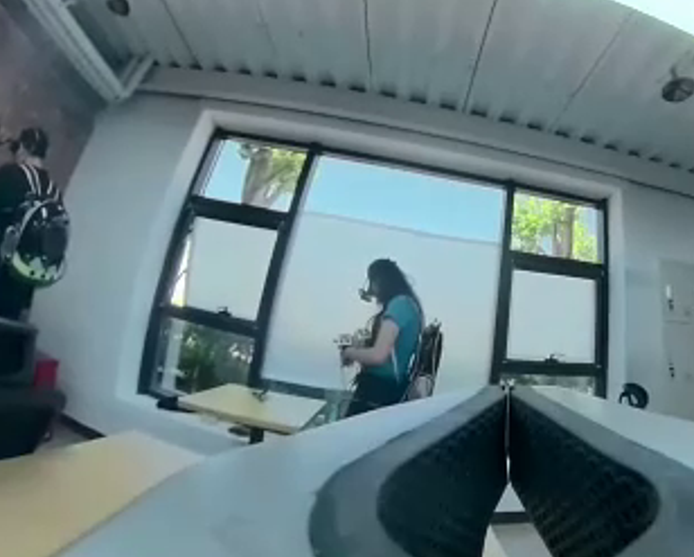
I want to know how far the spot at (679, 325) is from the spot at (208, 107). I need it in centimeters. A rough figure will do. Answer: 388 cm
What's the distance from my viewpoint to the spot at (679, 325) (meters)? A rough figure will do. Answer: 1.47 m
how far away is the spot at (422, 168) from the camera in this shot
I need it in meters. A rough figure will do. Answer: 2.70 m
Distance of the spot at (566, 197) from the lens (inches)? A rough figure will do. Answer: 96 in
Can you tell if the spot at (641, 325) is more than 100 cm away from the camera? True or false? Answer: true
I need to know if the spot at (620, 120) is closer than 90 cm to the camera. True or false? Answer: false
